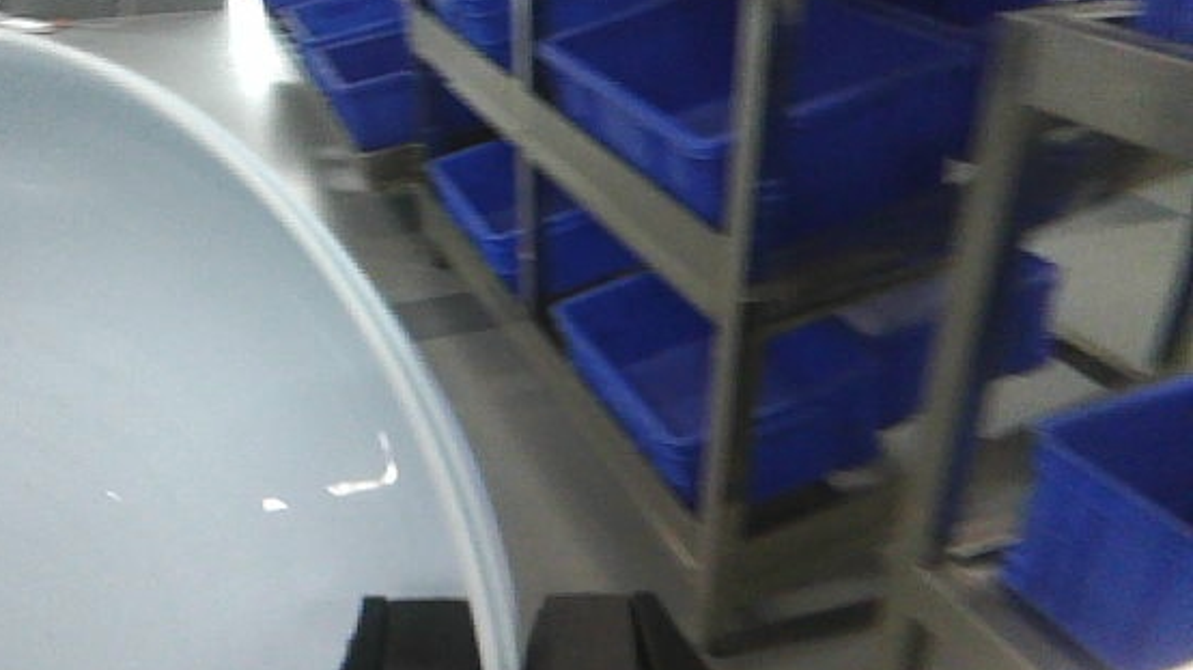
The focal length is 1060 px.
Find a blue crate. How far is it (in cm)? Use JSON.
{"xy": [1099, 563], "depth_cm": 93.6}
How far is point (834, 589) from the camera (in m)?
1.606
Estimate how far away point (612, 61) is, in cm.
159.1
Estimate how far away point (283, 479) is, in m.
0.146
